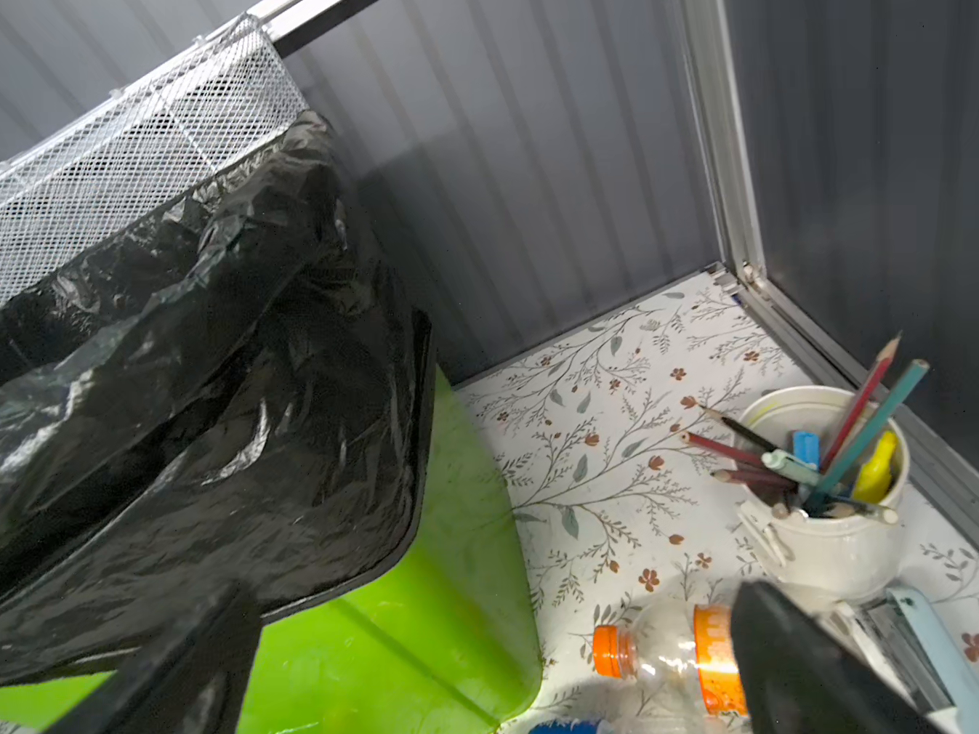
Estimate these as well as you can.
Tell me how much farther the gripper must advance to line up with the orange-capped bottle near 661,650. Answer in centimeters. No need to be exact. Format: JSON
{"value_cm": 13}

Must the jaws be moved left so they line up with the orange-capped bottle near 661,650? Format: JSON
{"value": false}

